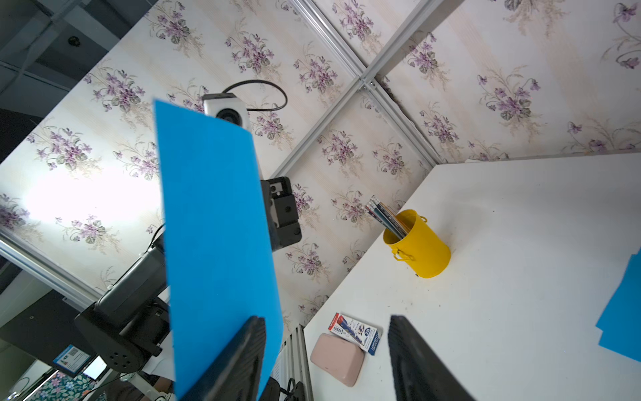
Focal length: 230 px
forward gap from fingertips along the gripper's pointing direction to the yellow pencil cup at (421, 249) (cm): 31.2
the yellow pencil cup at (421, 249) left/right of gripper: right
